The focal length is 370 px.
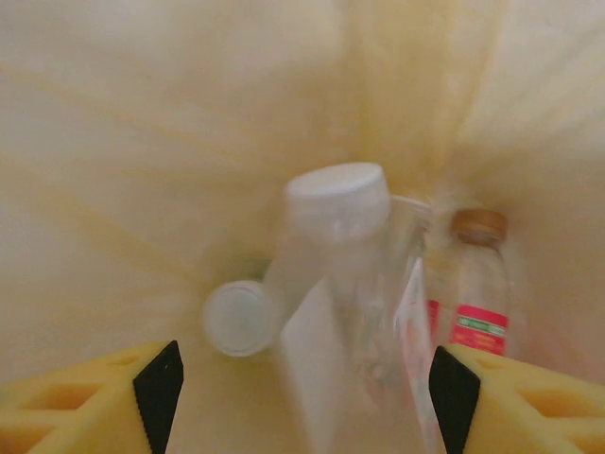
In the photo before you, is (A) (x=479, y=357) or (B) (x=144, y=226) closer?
(A) (x=479, y=357)

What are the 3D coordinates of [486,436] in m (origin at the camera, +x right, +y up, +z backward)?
(0.034, -0.039, -0.068)

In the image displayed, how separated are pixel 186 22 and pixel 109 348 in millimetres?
280

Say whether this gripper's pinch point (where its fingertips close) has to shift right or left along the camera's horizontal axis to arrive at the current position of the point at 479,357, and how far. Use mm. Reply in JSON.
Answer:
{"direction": "right", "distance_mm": 38}

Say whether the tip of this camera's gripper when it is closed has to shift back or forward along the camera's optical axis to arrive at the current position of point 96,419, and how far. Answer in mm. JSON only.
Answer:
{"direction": "back", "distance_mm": 35}

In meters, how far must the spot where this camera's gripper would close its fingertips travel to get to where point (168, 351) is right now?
0.033

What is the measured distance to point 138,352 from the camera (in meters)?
0.084

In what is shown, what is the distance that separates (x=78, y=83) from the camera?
33.1 cm

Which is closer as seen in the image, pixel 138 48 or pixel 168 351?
pixel 168 351

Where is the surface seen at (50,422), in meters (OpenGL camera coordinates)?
(-0.039, -0.031, -0.058)

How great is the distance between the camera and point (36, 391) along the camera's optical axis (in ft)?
0.217

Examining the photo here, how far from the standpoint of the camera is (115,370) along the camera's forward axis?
7.4 cm

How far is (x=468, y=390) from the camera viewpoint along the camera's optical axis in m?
0.075

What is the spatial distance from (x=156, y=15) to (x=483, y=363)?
35.5 centimetres

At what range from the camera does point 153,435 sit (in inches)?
3.14

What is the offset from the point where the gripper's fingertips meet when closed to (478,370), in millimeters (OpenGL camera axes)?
(35, 5, 19)

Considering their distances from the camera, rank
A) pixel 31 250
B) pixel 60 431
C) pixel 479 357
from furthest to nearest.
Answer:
pixel 31 250 → pixel 479 357 → pixel 60 431

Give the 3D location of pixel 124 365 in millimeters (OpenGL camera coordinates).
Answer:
(-36, -29, -76)

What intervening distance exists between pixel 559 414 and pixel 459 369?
0.018 meters

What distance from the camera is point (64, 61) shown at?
0.326m

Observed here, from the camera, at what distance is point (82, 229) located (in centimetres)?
32.1

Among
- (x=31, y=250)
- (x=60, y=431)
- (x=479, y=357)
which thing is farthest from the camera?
(x=31, y=250)

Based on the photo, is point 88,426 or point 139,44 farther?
point 139,44

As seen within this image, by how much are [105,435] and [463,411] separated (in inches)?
2.69

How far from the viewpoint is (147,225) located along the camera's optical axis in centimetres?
32.4

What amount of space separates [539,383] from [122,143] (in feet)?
1.142
